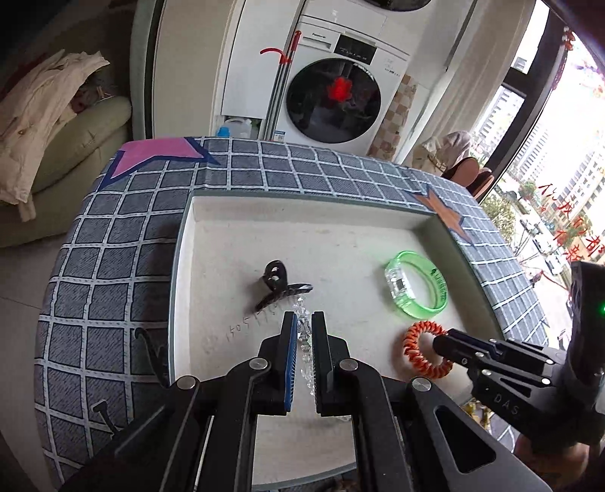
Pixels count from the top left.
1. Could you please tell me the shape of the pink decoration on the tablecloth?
A star
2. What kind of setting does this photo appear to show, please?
A room in a home
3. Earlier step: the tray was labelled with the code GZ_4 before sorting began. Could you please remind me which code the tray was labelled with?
The tray was labelled with the code GZ_4.
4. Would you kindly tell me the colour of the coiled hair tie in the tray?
Orange-red
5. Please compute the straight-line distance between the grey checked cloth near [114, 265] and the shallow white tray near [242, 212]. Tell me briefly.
Straight line: 0.149m.
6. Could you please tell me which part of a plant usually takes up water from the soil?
The roots
